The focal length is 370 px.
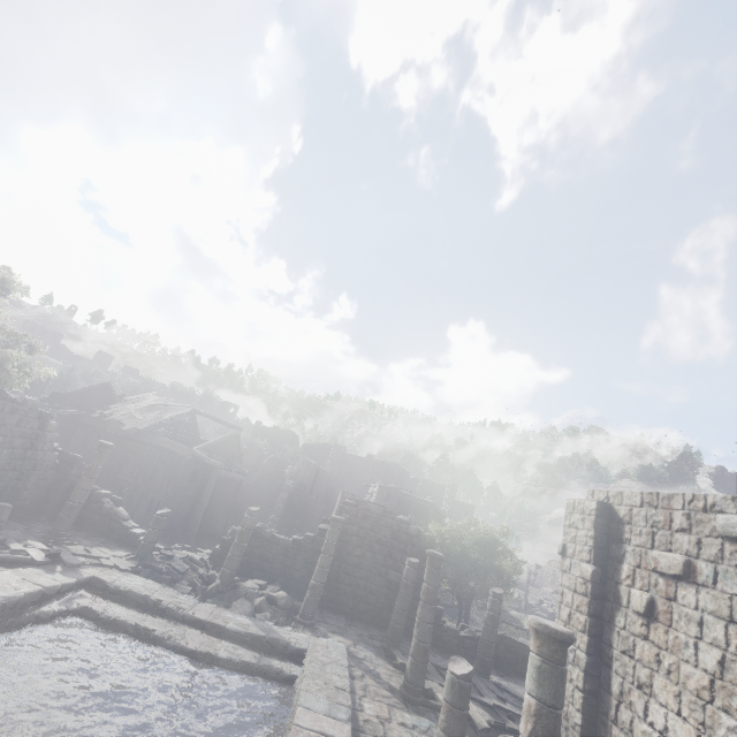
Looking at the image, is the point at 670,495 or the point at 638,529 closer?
the point at 670,495

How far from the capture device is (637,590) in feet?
24.6

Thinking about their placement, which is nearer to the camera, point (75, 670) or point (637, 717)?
point (637, 717)

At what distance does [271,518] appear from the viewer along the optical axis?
29.3m

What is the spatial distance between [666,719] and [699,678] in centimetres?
102

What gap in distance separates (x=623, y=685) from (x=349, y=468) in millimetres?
54295

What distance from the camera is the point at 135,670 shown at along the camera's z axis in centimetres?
859

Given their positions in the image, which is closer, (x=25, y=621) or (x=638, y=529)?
(x=638, y=529)

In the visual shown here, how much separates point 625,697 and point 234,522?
39.1m

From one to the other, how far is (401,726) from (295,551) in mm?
8991

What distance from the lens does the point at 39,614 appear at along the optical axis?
9500 mm

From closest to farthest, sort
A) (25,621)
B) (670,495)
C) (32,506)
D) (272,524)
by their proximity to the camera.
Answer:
(670,495) < (25,621) < (32,506) < (272,524)

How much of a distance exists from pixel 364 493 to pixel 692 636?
54188 millimetres

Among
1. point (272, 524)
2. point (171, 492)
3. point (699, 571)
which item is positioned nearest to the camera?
point (699, 571)

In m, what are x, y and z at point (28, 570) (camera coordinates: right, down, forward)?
(-9.42, 5.60, 10.20)

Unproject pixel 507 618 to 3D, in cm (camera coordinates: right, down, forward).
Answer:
(1367, 2468, 3631)

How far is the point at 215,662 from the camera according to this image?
10.1 m

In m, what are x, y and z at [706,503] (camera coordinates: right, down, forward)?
(6.23, 2.50, 6.80)

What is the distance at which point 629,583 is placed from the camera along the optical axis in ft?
25.7

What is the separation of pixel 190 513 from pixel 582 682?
2549 centimetres

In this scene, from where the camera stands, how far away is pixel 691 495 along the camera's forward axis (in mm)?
7117

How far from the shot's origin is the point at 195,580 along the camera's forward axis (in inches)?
546

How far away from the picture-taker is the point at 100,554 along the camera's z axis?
13.5 m
